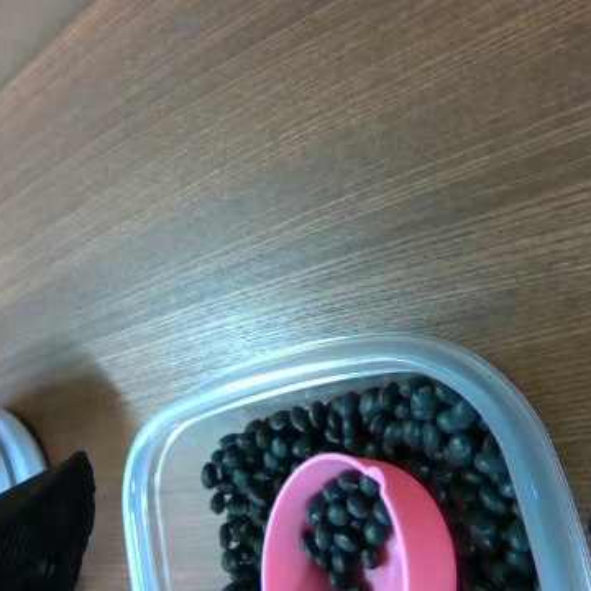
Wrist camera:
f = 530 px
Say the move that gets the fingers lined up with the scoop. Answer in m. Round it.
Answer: right by 0.02 m and down by 0.07 m
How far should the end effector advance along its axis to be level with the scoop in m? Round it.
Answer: roughly 0.04 m
